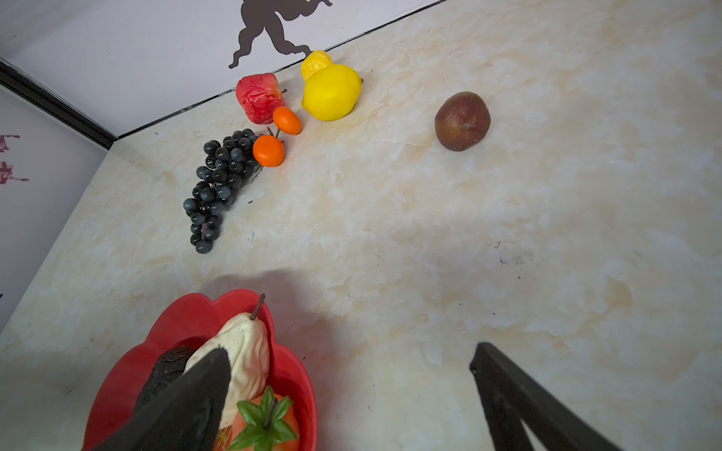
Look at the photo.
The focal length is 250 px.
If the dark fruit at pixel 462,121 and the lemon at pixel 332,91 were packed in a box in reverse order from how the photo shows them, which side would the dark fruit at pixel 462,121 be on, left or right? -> left
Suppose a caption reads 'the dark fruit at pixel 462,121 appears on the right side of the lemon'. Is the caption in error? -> no
